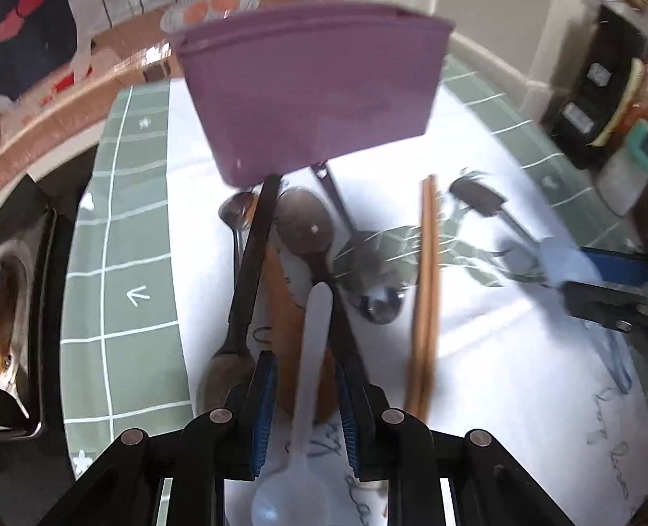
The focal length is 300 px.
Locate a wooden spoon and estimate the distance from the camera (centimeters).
(291, 346), 13.9 cm

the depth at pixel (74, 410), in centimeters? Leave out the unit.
10.2

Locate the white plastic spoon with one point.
(298, 461)

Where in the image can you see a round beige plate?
not visible

